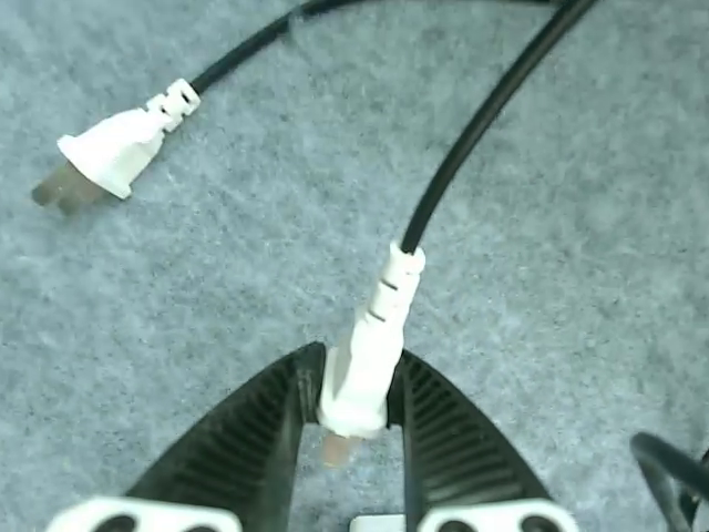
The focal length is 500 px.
the held plug near (366,355)–pixel (38,193) distance ... 0.100 metres
pixel (62,444)–pixel (237,289) distance ... 0.078 metres
pixel (181,198)–pixel (3,183) distance ... 0.054 metres
pixel (654,508)–pixel (299,163) distance ... 0.171 metres
